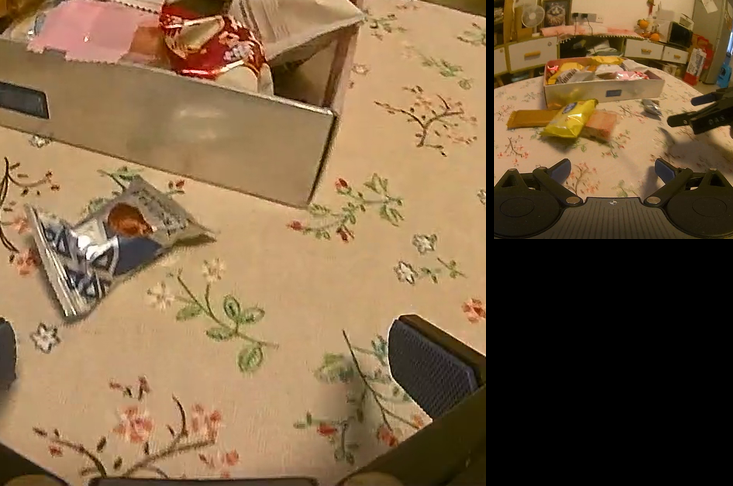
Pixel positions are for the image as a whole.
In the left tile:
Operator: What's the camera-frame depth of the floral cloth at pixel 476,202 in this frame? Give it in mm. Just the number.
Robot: 241
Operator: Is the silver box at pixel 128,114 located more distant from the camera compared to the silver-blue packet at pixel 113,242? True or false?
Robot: True
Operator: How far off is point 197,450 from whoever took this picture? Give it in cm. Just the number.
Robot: 15.6
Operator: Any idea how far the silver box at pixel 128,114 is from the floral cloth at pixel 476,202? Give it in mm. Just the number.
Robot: 153
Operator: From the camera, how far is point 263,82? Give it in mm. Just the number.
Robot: 215
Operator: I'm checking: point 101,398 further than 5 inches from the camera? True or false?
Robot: True
